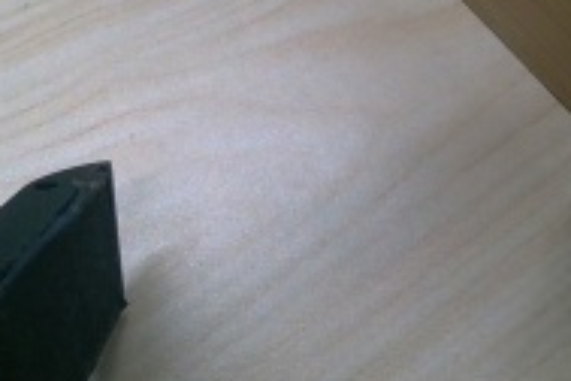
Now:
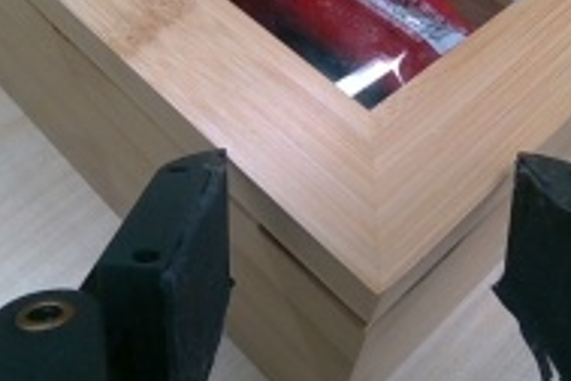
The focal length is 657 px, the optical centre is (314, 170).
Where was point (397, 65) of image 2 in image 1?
out of view
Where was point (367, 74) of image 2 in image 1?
out of view
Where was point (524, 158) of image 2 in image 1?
on the gripper
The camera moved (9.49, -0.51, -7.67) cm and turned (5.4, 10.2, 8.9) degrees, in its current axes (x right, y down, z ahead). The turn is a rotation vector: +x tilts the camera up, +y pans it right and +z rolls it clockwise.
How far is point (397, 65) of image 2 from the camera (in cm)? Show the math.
Same point in image 1: out of view, so can't triangulate
Depth ≈ 13.3 cm
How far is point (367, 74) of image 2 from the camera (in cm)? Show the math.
Same point in image 1: out of view, so can't triangulate
Depth ≈ 13.4 cm
